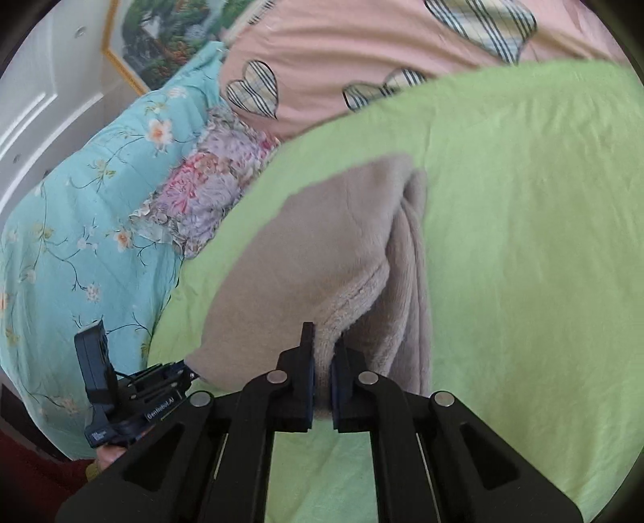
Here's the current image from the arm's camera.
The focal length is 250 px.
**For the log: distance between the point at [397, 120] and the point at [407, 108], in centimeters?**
It's about 3.8 centimeters.

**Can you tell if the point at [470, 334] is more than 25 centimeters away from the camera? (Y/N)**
N

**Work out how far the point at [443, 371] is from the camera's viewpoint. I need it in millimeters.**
It's about 158 millimeters away.

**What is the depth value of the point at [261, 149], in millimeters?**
Somewhere near 730 millimeters.

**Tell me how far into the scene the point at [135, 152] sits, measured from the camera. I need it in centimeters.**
It's 51.9 centimeters away.

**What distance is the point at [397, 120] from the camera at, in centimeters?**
Depth: 40.4 centimeters.

